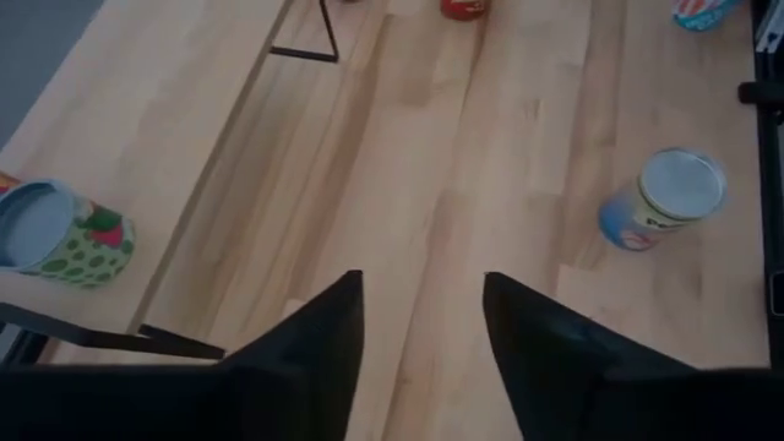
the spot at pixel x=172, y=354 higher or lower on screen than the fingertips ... lower
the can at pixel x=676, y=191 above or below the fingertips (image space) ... above
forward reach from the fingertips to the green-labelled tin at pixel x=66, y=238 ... 14.2 cm
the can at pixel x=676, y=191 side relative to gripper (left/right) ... right
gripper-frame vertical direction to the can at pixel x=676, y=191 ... down
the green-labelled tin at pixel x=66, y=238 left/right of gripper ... left
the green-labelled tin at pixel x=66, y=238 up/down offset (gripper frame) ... down 4.2 cm
